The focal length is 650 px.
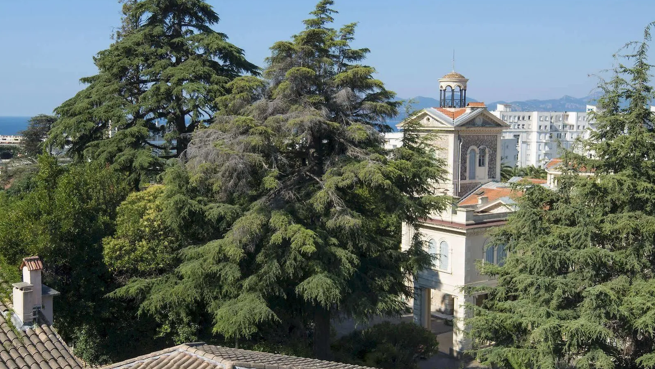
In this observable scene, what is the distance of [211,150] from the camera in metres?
19.2

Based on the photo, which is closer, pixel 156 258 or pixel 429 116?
pixel 156 258

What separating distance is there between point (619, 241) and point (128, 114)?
17.9 m

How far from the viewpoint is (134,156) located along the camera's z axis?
24.9 m

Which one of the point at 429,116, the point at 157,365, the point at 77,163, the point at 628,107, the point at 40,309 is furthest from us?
the point at 429,116

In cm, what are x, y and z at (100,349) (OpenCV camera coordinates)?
(-713, 517, 2040)

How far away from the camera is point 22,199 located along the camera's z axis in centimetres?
2191

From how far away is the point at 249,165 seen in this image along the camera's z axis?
62.9 ft

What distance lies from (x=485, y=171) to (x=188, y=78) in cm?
2131

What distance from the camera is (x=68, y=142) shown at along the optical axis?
27297 mm

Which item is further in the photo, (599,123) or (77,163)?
(77,163)

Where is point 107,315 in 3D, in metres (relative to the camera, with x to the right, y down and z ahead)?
(-6.92, 4.10, 20.40)

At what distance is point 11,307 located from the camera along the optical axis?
527 inches

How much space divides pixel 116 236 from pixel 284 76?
7292 mm

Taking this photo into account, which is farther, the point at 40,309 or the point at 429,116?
the point at 429,116

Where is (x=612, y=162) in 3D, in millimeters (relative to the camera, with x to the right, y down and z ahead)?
(8022, -614, 18713)

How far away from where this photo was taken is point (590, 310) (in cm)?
1717

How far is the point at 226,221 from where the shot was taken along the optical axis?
793 inches

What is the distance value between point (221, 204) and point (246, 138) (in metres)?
2.46

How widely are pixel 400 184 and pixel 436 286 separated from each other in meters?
9.18

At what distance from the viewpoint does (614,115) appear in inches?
728

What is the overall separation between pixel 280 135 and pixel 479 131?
22321 millimetres

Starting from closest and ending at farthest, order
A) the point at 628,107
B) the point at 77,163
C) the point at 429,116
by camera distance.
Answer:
the point at 628,107 < the point at 77,163 < the point at 429,116
